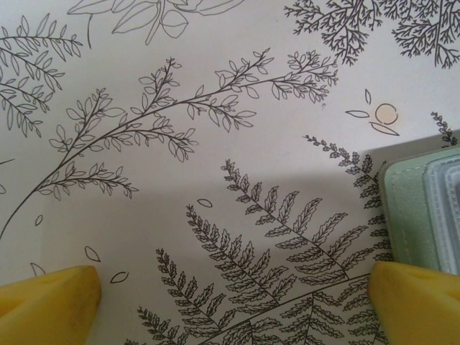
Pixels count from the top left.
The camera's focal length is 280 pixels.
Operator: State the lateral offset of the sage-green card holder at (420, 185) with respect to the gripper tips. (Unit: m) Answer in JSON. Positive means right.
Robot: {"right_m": 0.061}
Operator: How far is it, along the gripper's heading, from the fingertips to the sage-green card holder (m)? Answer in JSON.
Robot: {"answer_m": 0.013}
